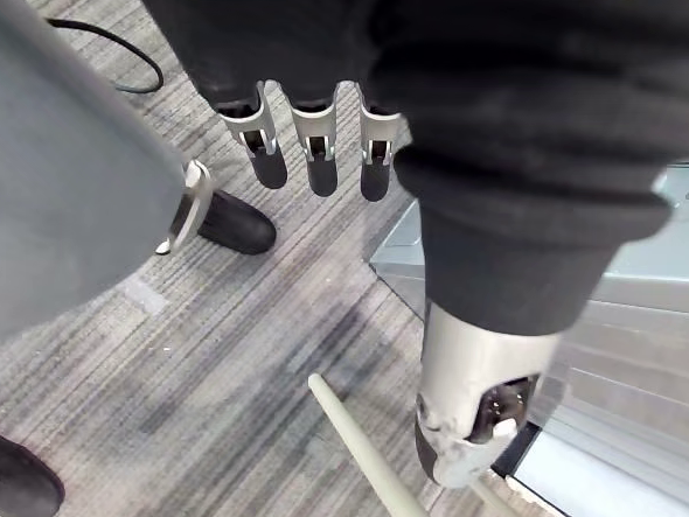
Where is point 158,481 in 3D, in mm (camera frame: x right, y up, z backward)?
(-247, -297, -463)

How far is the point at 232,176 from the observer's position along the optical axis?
1.651ft

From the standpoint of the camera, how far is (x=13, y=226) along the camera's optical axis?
0.441 feet

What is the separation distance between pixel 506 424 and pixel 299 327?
1.519 feet

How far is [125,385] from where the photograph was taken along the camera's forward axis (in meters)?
0.457

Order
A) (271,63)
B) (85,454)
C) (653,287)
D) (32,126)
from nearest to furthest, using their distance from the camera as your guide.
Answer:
(271,63), (32,126), (653,287), (85,454)

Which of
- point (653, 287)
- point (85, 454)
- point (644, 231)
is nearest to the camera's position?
point (644, 231)

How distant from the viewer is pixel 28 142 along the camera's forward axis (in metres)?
0.128

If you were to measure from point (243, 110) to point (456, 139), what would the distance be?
0.258 feet

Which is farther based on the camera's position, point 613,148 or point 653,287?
point 653,287

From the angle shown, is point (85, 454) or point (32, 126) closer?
point (32, 126)

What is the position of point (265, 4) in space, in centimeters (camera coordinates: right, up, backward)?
(-1.0, 3.2, -4.6)

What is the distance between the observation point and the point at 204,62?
0.218 feet

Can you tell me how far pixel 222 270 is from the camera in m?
0.495

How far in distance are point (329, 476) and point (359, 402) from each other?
0.120 meters

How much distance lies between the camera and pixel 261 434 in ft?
1.641

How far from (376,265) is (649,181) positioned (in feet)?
1.625

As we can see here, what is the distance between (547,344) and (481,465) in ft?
0.154

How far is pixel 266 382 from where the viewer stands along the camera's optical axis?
0.504m

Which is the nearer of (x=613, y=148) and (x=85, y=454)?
(x=613, y=148)

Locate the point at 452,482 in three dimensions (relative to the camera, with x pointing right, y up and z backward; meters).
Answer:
(0.030, -0.062, -0.094)

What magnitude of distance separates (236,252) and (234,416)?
0.755 ft

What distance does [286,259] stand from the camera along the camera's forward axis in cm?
52.0
